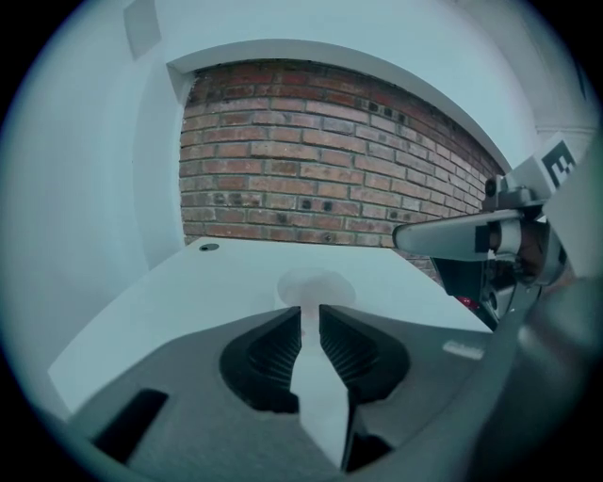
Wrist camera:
Operator: Compute the norm of the vector from the spot at pixel [175, 221] to the spot at pixel [312, 255].
A) 100.7 cm
B) 53.8 cm
Robot: B
Operator: which one is more distant the spot at pixel [312, 255] or the spot at pixel [390, 230]
A) the spot at pixel [312, 255]
B) the spot at pixel [390, 230]
Robot: B
Operator: Quick one: depth of the spot at pixel [285, 258]?
A) 285.4 cm
B) 79.6 cm
C) 42.0 cm
D) 150.7 cm
Robot: C
Operator: How far away from the viewer does the spot at pixel [413, 185] sit?
A) 70.6 cm
B) 101.9 cm
C) 48.9 cm
Robot: C
Operator: What's the depth of the spot at pixel [216, 237] in this frame?
A) 50.2 cm
B) 104.9 cm
Robot: A
